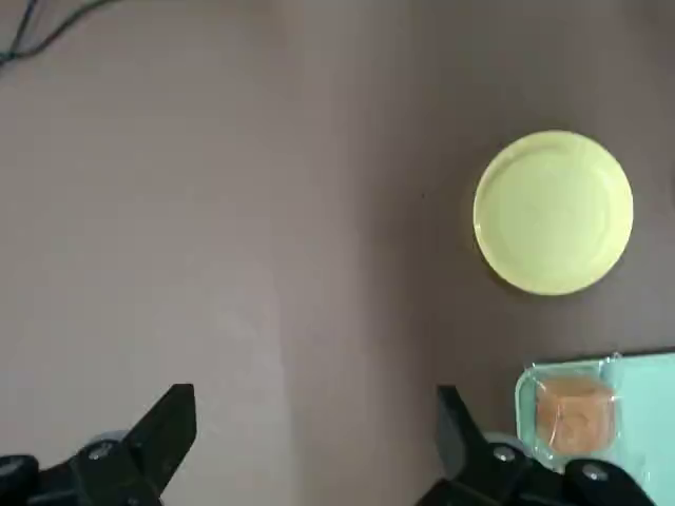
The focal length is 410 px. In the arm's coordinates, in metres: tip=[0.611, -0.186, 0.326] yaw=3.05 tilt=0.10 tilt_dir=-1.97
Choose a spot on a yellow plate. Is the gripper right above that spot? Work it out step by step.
Yellow plate: at (554, 199)
Spot straight below the gripper: (328, 294)
Error right in the image ≈ 0.266 m
Error up in the image ≈ 0.111 m
Image right, in the arm's axes = (cos(yaw), sin(yaw)) = (cos(3.05), sin(3.05)) = (-0.996, 0.091)
Image up, in the arm's axes = (-sin(yaw), cos(yaw)) = (-0.091, -0.996)
Move = error right × image right + error up × image up = 0.266 × (-0.996, 0.091) + 0.111 × (-0.091, -0.996) = (-0.275, -0.086) m
Goal = tip + move = (0.611, -0.186) + (-0.275, -0.086) = (0.336, -0.272) m
Length of the move = √((-0.275)² + (-0.086)²) = 0.288 m
Lined up (within 0.02 m)? 0.288 ≥ 0.02, so no
